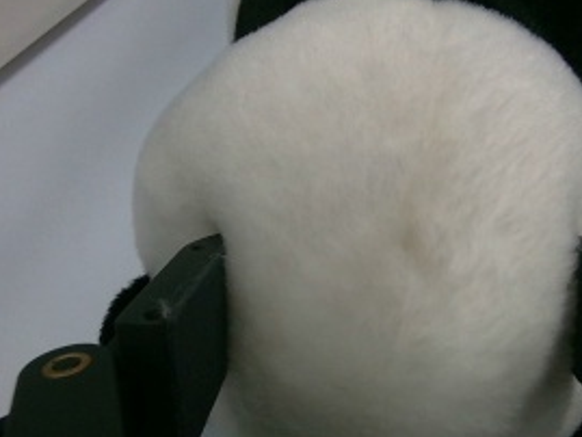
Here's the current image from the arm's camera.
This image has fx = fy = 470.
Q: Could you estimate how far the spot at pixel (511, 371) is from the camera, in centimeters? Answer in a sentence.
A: I'd estimate 7.8 cm.
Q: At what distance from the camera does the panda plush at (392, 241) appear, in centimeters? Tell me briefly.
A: About 8.1 cm from the camera.
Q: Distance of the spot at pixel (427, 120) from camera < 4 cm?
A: No
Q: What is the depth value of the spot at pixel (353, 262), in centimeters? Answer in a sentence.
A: I'd estimate 8.2 cm.
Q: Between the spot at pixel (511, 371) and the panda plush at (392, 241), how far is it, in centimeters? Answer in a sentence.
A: I'd say 3.1 cm.
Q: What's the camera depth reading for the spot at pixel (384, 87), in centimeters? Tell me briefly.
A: Roughly 8.4 cm from the viewpoint.
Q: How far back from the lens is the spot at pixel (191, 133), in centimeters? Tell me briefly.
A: Approximately 9.8 cm.
